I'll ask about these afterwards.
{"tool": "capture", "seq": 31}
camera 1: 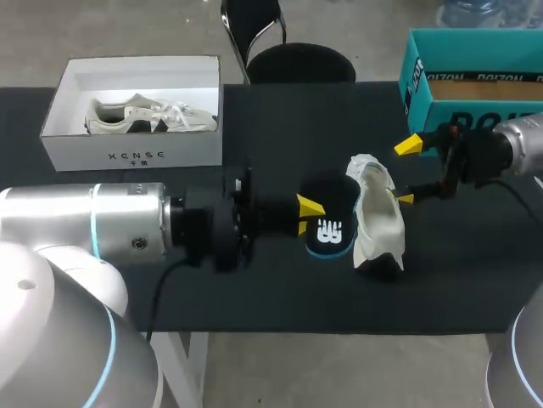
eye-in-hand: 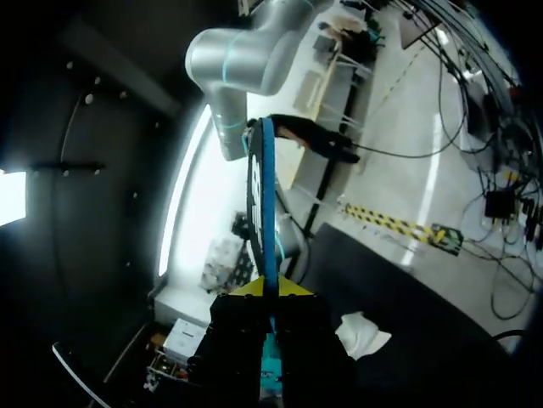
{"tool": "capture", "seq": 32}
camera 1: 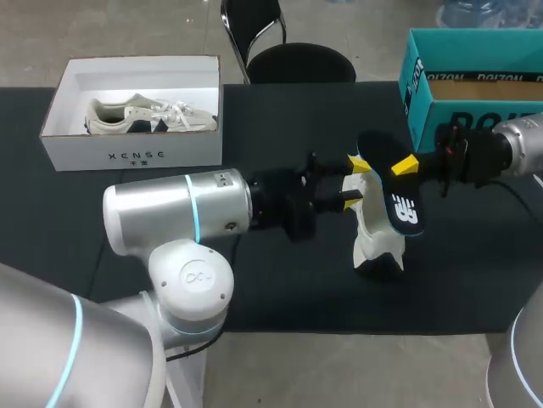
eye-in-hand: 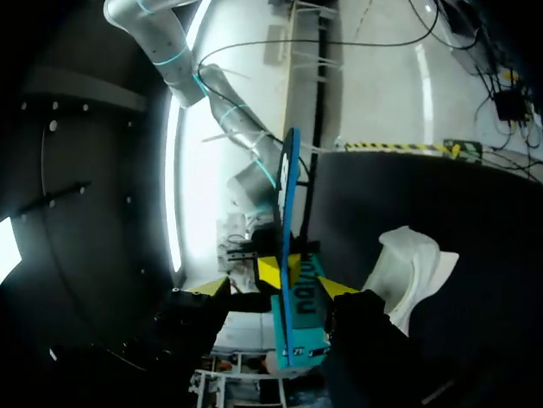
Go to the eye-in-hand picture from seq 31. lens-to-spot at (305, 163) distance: 3.10 meters
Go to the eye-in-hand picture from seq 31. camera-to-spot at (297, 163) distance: 2.57 meters
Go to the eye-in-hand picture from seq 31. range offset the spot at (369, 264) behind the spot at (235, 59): 0.23 meters
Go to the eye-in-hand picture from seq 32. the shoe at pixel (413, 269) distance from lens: 0.15 meters
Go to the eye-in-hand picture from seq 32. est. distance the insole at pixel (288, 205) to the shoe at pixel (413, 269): 0.16 meters
